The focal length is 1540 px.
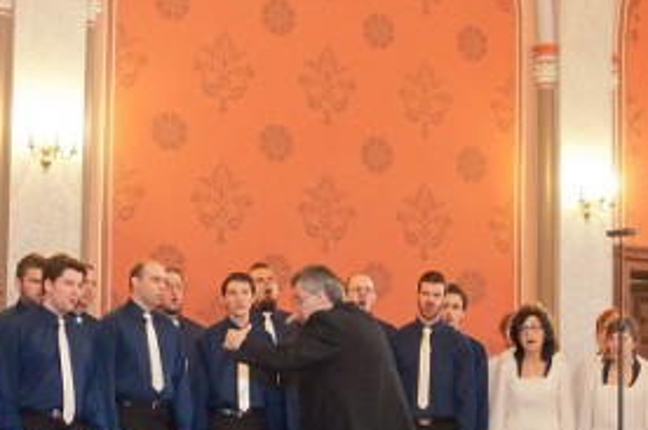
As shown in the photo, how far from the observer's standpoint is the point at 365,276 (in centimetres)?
896

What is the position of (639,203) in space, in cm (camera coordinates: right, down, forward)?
(217, -8, 1071)

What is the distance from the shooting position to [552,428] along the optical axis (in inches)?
333

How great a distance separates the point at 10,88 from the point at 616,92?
14.0ft

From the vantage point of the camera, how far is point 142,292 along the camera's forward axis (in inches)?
307

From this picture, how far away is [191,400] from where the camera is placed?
7894 mm

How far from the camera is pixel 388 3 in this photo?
10020 millimetres

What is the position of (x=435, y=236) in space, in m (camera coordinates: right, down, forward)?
(0.72, 0.14, 9.99)

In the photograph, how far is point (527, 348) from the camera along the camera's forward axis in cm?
860

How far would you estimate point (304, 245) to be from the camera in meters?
9.52

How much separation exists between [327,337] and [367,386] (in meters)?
0.26

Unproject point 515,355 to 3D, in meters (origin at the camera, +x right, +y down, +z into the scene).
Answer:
(1.07, 0.79, 8.66)

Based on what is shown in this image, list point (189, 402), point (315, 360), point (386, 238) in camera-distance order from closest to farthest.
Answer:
point (315, 360), point (189, 402), point (386, 238)

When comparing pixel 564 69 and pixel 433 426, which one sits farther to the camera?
pixel 564 69

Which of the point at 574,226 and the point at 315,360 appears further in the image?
the point at 574,226

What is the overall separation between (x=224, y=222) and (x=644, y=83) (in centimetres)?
338

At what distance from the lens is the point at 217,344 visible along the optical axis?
8176 mm

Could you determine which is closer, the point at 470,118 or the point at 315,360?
the point at 315,360

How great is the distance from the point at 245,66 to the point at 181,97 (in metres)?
0.49

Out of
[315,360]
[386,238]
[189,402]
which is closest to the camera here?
[315,360]

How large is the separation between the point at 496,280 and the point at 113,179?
2.76 metres

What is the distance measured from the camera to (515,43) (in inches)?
412

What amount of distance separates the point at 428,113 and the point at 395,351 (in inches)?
77.2
